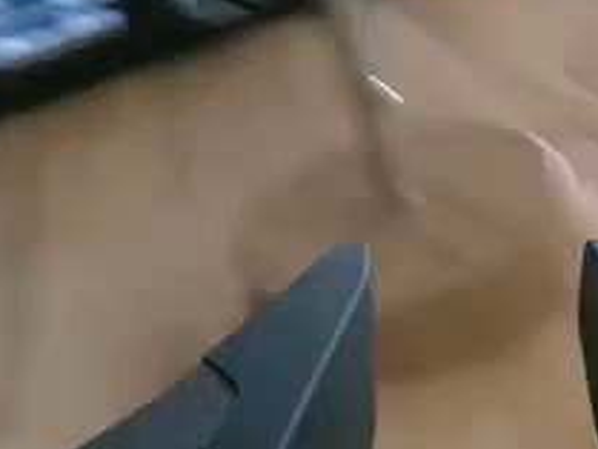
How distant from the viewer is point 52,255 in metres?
0.52

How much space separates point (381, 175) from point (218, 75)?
32.7 cm

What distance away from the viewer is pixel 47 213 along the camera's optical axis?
22.37 inches

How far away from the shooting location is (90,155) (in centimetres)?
62.4

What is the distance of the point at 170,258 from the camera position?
1.560 feet

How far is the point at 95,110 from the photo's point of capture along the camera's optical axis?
0.70 metres

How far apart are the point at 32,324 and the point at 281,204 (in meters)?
0.14

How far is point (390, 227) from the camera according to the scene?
363mm

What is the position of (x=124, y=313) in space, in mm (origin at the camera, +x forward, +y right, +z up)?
(444, -79, -39)

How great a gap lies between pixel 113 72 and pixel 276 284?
17.05 inches

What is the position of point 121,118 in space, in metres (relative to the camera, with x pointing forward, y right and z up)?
(0.663, -0.123, 0.076)

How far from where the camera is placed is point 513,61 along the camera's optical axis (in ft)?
1.80

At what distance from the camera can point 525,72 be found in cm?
52.9

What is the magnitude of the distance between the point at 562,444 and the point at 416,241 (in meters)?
0.09

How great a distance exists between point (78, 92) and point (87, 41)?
0.04 metres

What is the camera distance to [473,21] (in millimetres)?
624

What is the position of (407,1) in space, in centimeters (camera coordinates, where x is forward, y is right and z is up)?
(69.8, 8.5, 17.3)
